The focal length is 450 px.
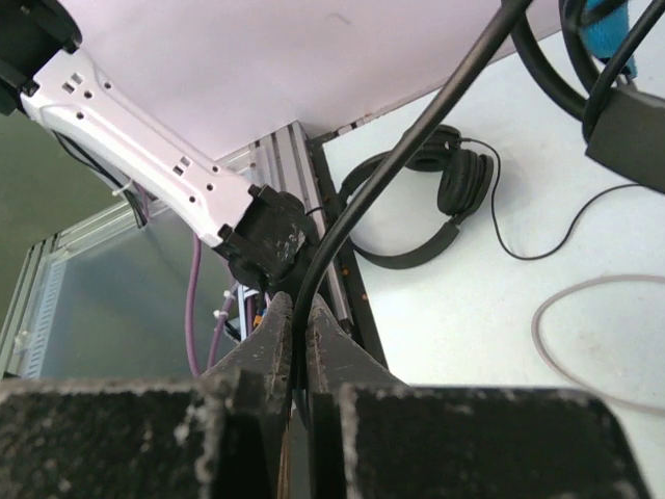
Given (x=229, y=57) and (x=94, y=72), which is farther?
(x=229, y=57)

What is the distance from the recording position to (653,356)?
1.176ft

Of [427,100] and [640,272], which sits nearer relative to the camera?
[640,272]

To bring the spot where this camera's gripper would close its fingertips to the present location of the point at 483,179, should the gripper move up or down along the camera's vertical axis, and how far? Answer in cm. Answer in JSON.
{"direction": "up", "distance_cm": 8.6}

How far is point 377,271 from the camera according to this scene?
0.50 meters

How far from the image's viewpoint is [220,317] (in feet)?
1.75

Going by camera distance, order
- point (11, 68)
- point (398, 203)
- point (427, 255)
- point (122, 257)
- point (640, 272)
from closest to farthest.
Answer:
1. point (11, 68)
2. point (640, 272)
3. point (427, 255)
4. point (398, 203)
5. point (122, 257)

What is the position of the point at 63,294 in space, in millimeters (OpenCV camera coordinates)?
(-443, 75, 704)

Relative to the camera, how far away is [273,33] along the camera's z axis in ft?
1.98

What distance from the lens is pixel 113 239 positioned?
2.423ft

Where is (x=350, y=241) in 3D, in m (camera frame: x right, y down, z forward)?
(0.020, -0.009, 0.522)

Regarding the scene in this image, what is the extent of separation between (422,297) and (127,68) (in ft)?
1.65

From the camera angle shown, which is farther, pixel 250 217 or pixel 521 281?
pixel 521 281

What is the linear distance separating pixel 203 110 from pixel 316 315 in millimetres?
627

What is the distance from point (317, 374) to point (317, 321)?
0.105 feet

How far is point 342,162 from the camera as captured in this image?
61.7cm

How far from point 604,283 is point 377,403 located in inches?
17.11

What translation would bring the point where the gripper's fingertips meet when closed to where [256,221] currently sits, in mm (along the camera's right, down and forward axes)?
(-58, -43, 250)

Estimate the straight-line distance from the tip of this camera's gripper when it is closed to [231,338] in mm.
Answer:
402

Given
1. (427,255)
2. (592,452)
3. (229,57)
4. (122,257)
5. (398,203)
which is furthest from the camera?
(122,257)

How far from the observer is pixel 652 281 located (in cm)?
38.9

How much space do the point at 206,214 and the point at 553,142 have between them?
38.0cm

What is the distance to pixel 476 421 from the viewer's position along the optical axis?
0.03 m

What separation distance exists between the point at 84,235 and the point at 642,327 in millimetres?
803

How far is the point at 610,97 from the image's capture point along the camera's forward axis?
126mm

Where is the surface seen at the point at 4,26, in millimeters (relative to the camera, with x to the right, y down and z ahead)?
(-241, -164, 309)

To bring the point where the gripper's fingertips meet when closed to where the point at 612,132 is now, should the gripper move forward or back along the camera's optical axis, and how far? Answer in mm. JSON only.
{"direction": "back", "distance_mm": 26}
